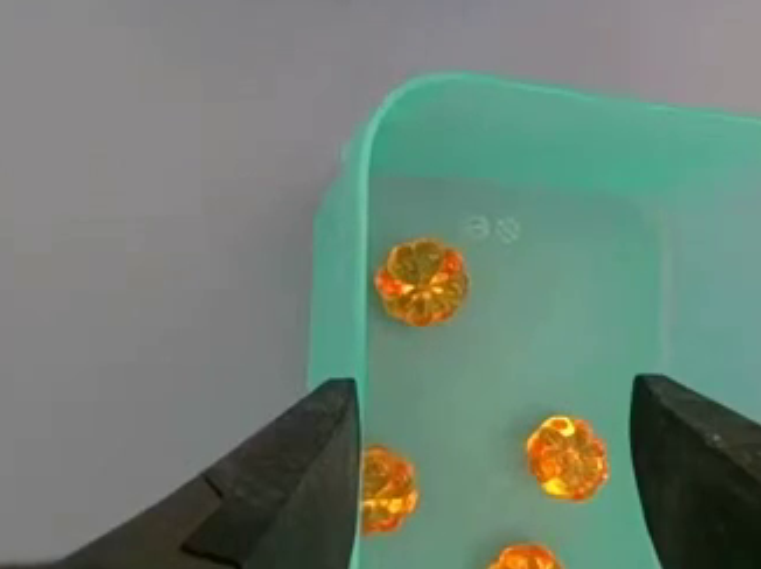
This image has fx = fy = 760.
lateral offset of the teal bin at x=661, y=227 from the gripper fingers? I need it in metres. right 0.061 m
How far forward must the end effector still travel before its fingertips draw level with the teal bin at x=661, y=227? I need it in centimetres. approximately 12.5 cm
